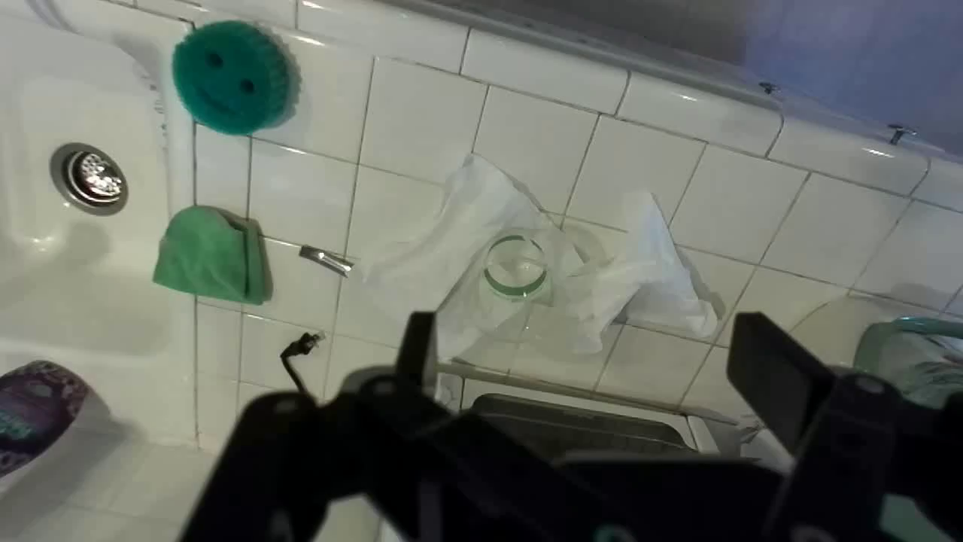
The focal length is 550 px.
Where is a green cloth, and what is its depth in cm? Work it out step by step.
Location: (211, 257)
Edge pixels: (159, 242), (268, 264)
Apparent size = sqrt((268 - 159)^2 + (264 - 242)^2) = 111 px
True size ≈ 12.1 cm
Depth = focal length * true size / apparent size = 550 * 12.1 / 111 = 60.0 cm
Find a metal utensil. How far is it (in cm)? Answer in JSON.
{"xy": [325, 260], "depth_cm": 62.7}
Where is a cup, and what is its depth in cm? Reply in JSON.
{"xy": [515, 266], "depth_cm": 61.8}
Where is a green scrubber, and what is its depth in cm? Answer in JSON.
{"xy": [229, 77], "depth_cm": 50.2}
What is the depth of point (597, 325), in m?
0.569
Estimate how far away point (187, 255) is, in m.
0.621
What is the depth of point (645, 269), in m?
0.573
